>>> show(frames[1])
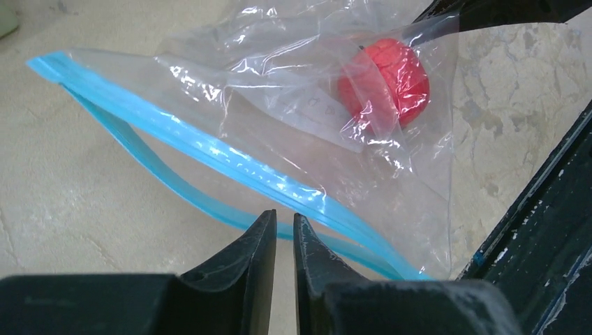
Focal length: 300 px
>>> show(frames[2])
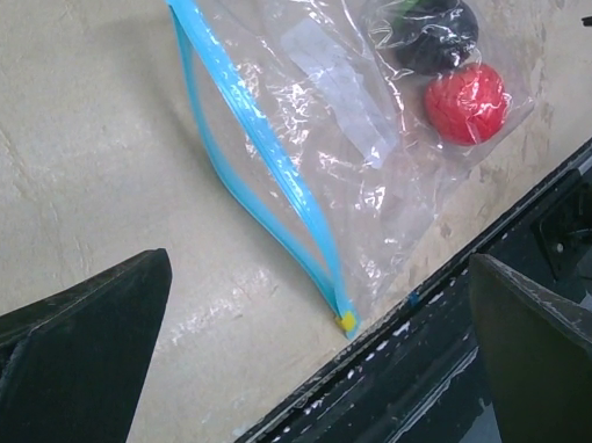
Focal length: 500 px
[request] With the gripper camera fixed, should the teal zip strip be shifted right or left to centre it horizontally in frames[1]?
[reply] right
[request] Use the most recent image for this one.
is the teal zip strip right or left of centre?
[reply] left
